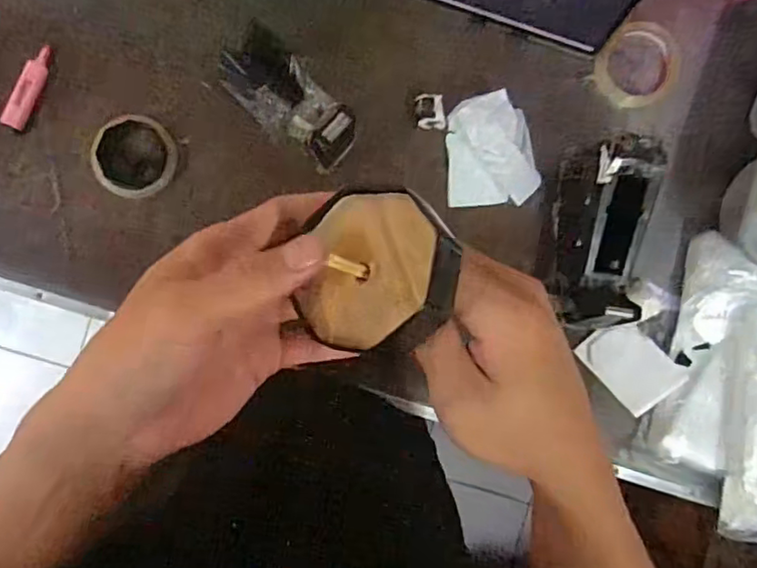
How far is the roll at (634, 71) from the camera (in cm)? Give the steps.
Edge pixels: (667, 30), (609, 103)
Real size ~ 11.1 cm
Size in the image = sqrt((667 - 609)**2 + (103 - 30)**2) = 93 px
Focal length ~ 580 px
Depth = focal length * real size / size in the image = 580 * 11.1 / 93 = 69.2 cm
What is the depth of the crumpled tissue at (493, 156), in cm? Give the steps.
Edge pixels: (492, 92), (492, 206)
Real size ~ 12.9 cm
Size in the image = 206 - 92 = 114 px
Depth = focal length * real size / size in the image = 580 * 12.9 / 114 = 65.6 cm
